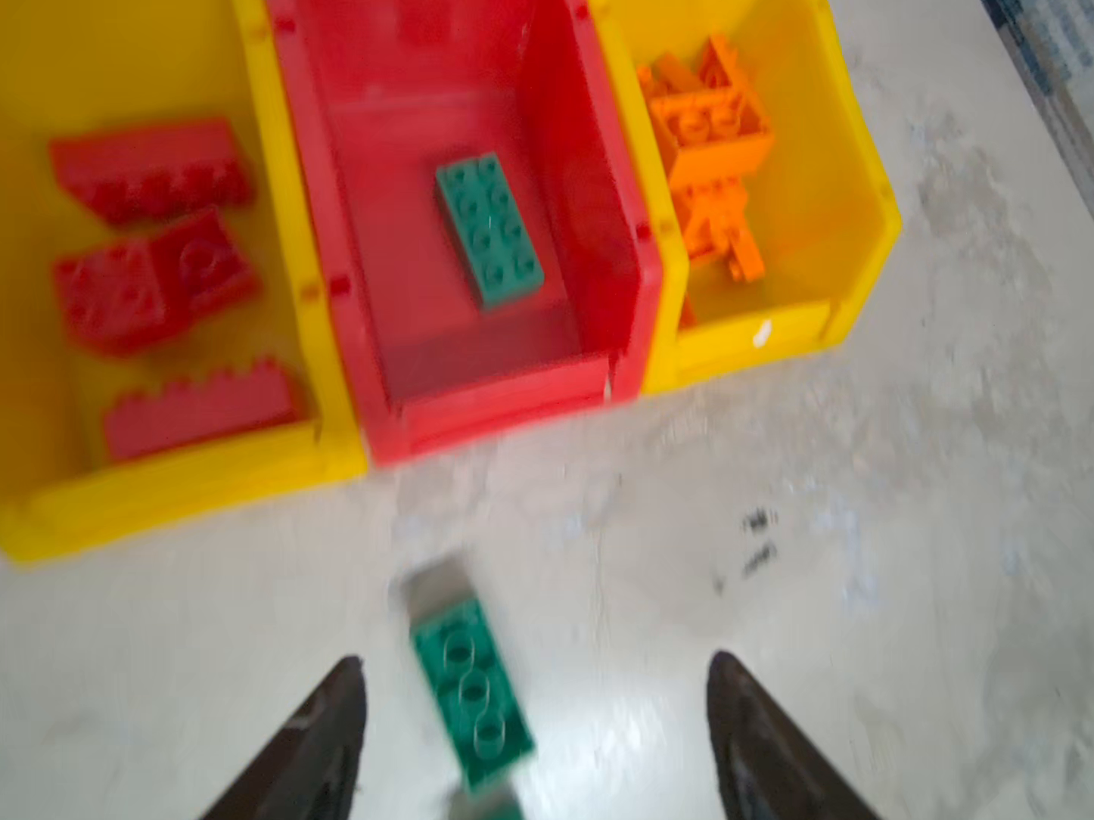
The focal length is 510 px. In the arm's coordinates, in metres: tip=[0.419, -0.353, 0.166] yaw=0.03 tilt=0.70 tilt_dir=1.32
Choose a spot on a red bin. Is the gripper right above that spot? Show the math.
Red bin: pixel (623, 181)
Where the gripper would land: (459, 569)
Offset right in the picture ≈ 0.052 m
Offset up in the picture ≈ 0.140 m
Picture right, in the arm's axes = (cos(yaw), sin(yaw)) = (cos(0.03), sin(0.03)) = (1.000, 0.030)
Picture up, in the arm's axes = (-sin(yaw), cos(yaw)) = (-0.030, 1.000)
Move = offset right · picture right + offset up · picture up = 0.052 · (1.000, 0.030) + 0.140 · (-0.030, 1.000) = (0.048, 0.142) m
Goal = tip + move = (0.419, -0.353) + (0.048, 0.142) = (0.467, -0.211) m
Distance to move = √(0.048² + 0.142²) = 0.150 m
Lined up (within 0.02 m)? 0.150 ≥ 0.02, so no
